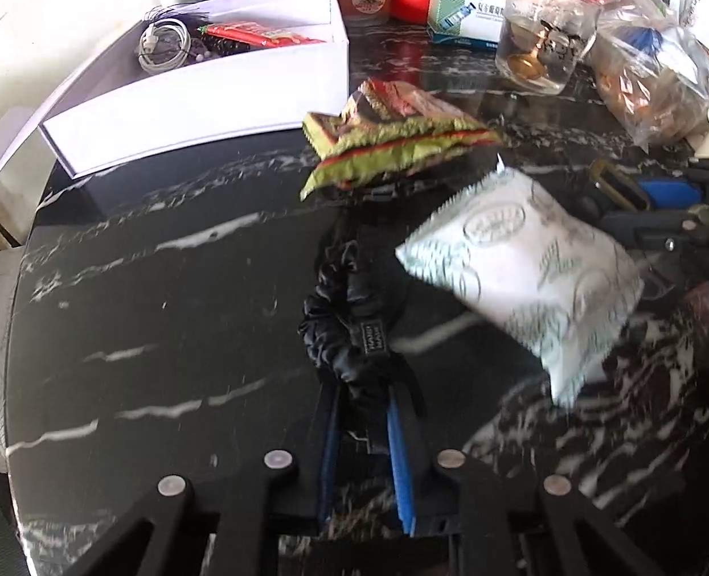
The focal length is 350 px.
Q1. How far is it from the point at (303, 506) over to the point at (442, 476) in centimeters?
A1. 3.1cm

Q2. How far is it from the point at (285, 143) over to the point at (234, 109) in centimeters?
A2. 4.8cm

Q3. How far is it from the point at (354, 64) over to the point at (443, 419) in centimeters?
A3. 33.3cm

Q4. The point at (303, 506) and the point at (234, 109): which is further from the camera?
A4. the point at (234, 109)

